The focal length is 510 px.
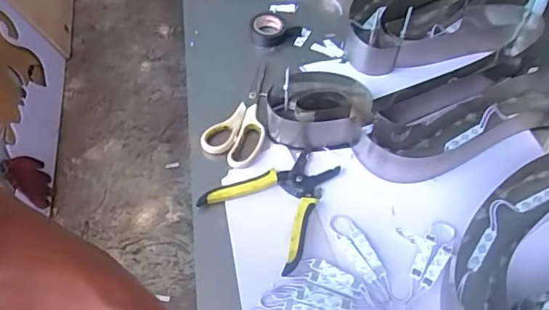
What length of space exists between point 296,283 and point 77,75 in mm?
1610

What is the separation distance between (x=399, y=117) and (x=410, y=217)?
0.410ft

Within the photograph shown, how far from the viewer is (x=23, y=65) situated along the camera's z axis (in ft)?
5.451

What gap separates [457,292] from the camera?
0.534 meters

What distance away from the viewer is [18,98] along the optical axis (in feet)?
5.170

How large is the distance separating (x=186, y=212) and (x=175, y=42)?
782 millimetres

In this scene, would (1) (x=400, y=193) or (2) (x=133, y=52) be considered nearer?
(1) (x=400, y=193)

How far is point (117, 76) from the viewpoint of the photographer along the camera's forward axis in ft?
6.334

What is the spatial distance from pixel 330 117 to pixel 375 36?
202 mm

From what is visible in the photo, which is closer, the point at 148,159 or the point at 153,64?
the point at 148,159

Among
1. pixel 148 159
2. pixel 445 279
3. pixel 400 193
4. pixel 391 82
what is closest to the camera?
pixel 445 279

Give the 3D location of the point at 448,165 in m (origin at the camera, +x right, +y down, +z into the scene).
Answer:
(0.215, 0.013, 0.630)

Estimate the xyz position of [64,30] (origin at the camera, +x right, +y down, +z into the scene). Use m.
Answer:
(-0.809, -0.478, 1.974)

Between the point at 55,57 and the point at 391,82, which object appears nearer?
the point at 391,82

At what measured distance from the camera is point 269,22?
31.26 inches

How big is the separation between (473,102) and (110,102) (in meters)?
1.415

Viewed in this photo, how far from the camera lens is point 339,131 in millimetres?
637

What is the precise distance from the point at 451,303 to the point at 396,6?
496 mm

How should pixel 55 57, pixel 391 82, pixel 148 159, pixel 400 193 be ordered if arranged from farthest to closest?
1. pixel 55 57
2. pixel 148 159
3. pixel 391 82
4. pixel 400 193

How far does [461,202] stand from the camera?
608 millimetres

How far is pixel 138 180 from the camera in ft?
5.178

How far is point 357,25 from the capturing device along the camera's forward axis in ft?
2.615

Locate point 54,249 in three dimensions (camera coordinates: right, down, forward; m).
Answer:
(-0.138, 0.059, 0.320)
